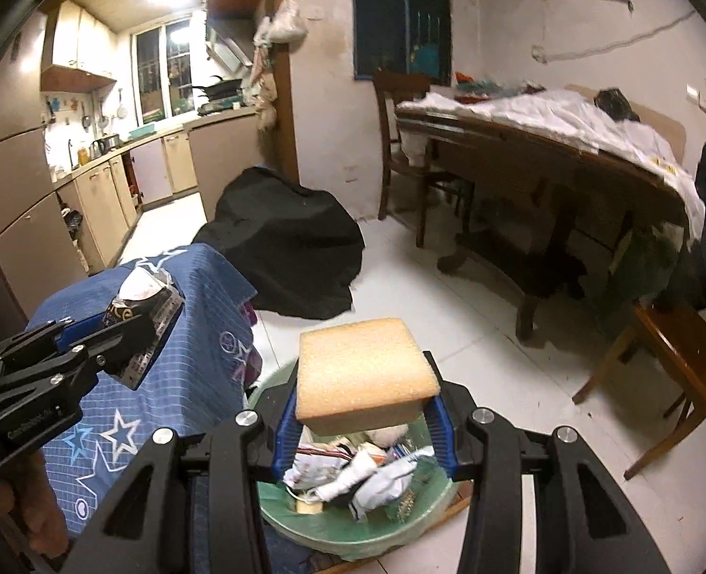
### Tell me if the wooden table seen at (552,156) is beyond 17 centimetres from the camera.
Yes

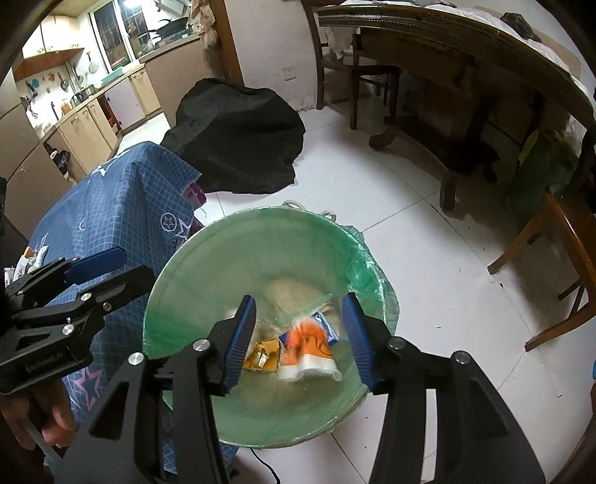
### Tell me if the blue sachet seen at (328,328) is beyond 10 centimetres from the camera.
Yes

